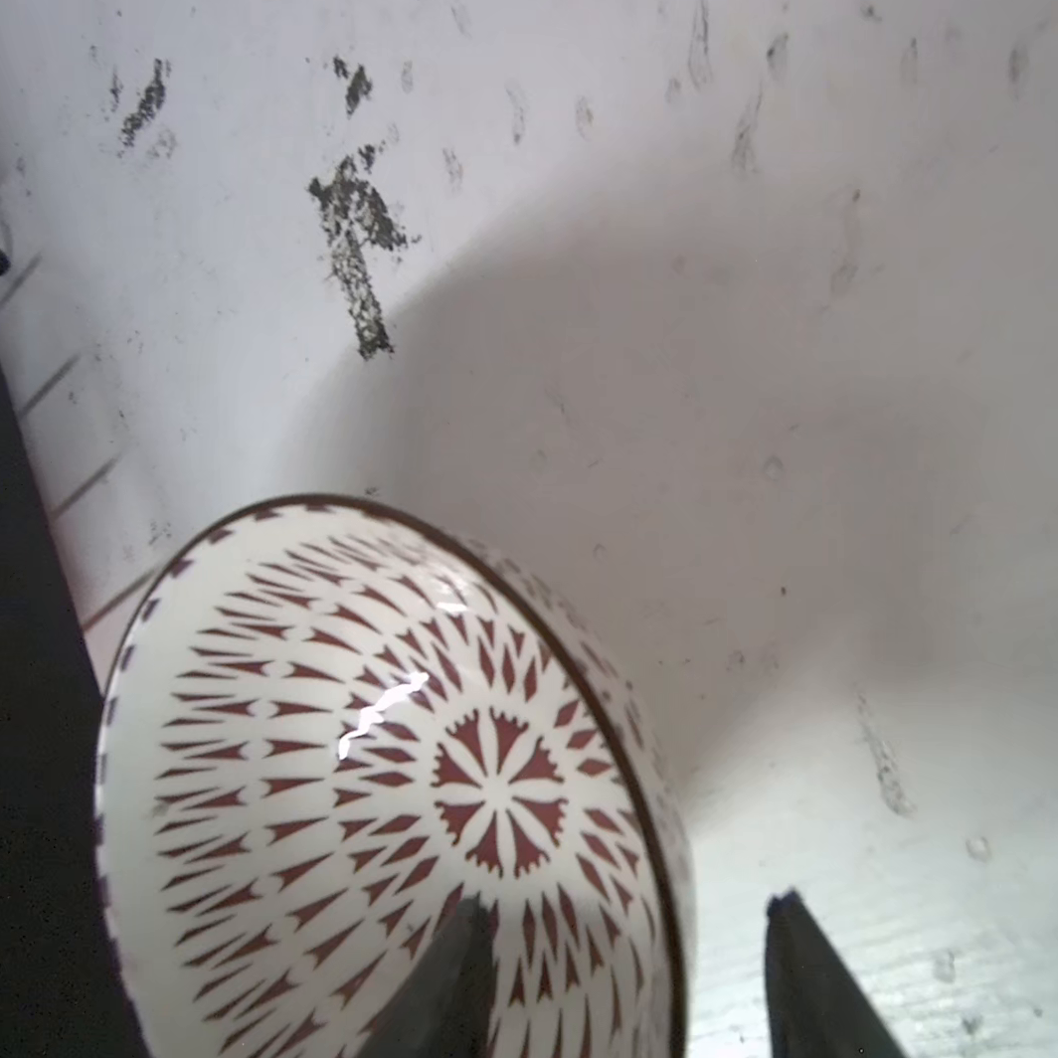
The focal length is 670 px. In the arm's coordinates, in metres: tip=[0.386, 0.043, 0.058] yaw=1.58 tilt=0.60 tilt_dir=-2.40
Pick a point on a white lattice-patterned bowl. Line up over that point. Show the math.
White lattice-patterned bowl: pixel (376, 734)
Where the gripper would land: (715, 804)
Gap right in the picture ≈ -0.072 m
Gap up in the picture ≈ 0.011 m
Picture right, in the arm's axes = (cos(yaw), sin(yaw)) = (cos(1.58), sin(1.58)) = (-0.009, 1.000)
Picture up, in the arm's axes = (-sin(yaw), cos(yaw)) = (-1.000, -0.009)
Move = gap right * picture right + gap up * picture up = -0.072 * (-0.009, 1.000) + 0.011 * (-1.000, -0.009) = (-0.010, -0.072) m
Target = tip + move = (0.386, 0.043) + (-0.010, -0.072) = (0.376, -0.029) m
Length of the move = sqrt((-0.010)^2 + (-0.072)^2) = 0.073 m
Already lined up (within 0.02 m)? 0.073 >= 0.02, so no
